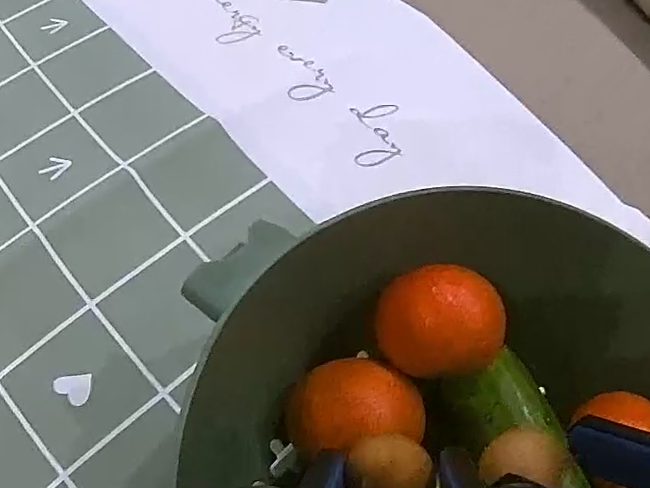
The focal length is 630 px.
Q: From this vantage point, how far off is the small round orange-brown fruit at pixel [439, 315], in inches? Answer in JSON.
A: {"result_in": 7.7}
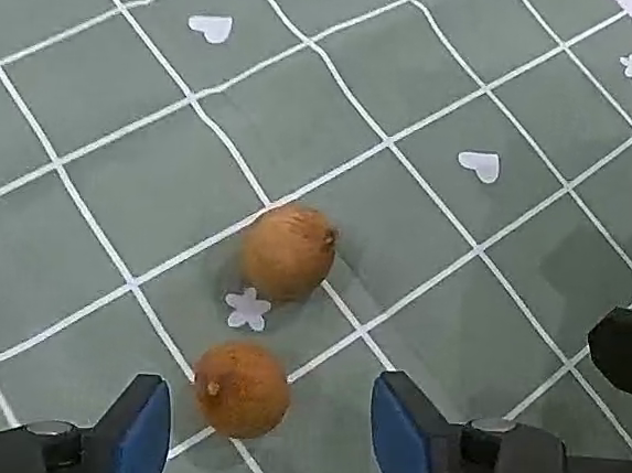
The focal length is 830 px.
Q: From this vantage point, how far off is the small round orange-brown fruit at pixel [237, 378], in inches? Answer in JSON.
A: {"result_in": 8.1}
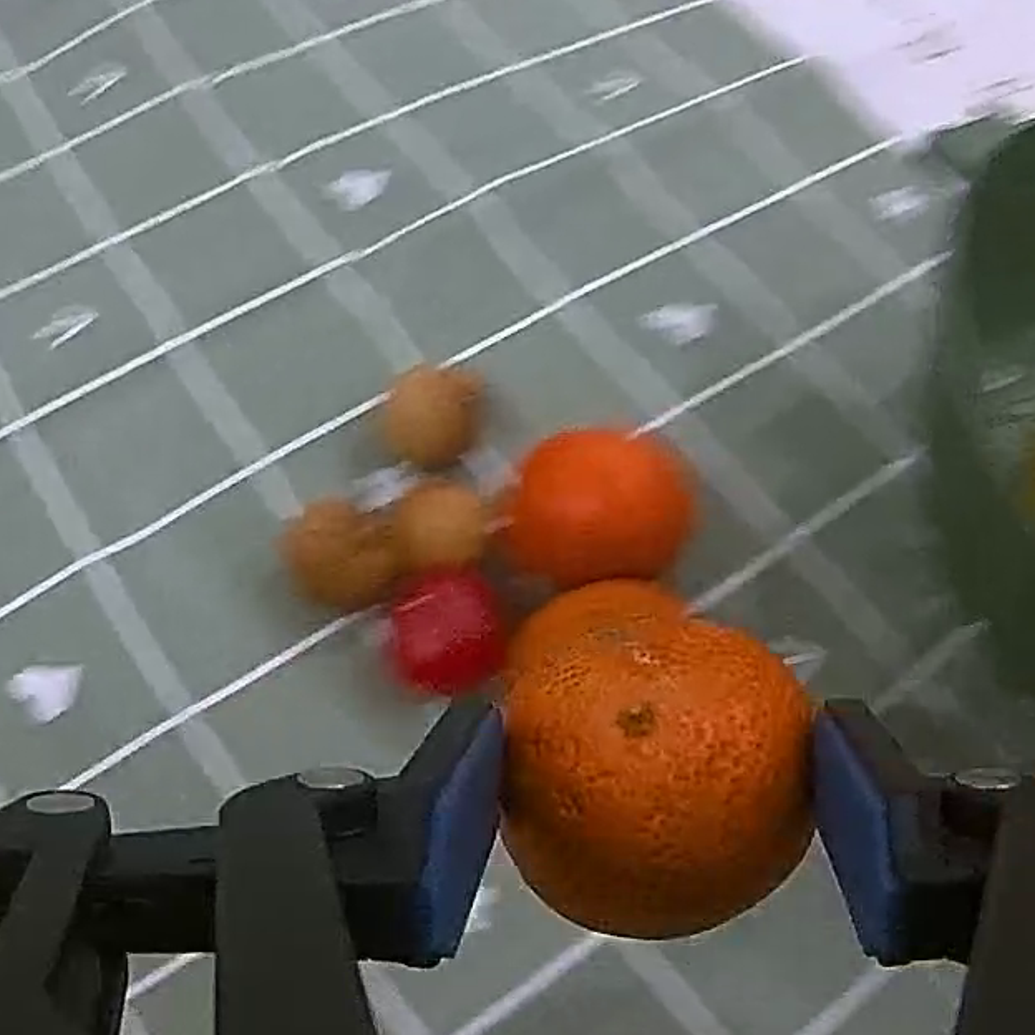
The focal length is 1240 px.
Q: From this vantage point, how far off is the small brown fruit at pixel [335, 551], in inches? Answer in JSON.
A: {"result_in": 10.6}
